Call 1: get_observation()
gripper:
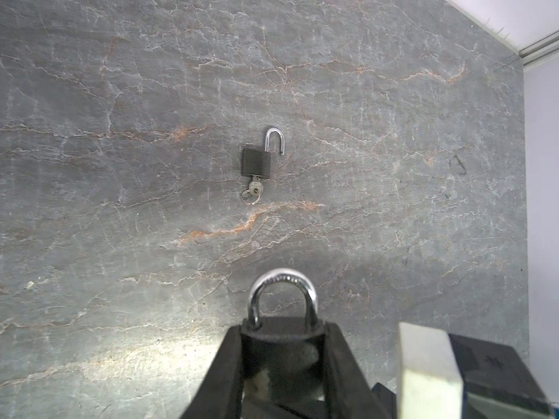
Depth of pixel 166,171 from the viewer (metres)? 0.237 metres from the camera.
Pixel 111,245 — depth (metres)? 0.216 metres.
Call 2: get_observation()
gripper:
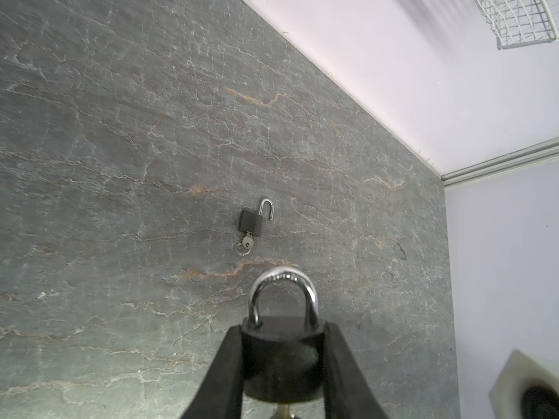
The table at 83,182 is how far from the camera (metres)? Somewhere near 0.247 metres.
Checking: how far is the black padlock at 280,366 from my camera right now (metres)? The black padlock at 280,366 sits about 0.081 metres away.
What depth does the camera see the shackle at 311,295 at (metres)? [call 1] 0.089 metres.
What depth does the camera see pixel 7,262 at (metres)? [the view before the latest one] About 0.188 metres.
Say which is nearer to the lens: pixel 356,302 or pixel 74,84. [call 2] Pixel 74,84 is closer.
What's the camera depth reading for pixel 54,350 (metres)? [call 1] About 0.196 metres.
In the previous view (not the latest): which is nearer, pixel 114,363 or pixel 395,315 That's pixel 114,363.
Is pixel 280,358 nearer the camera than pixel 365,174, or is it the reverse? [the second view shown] pixel 280,358
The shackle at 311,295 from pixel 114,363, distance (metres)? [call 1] Roughly 0.224 metres.
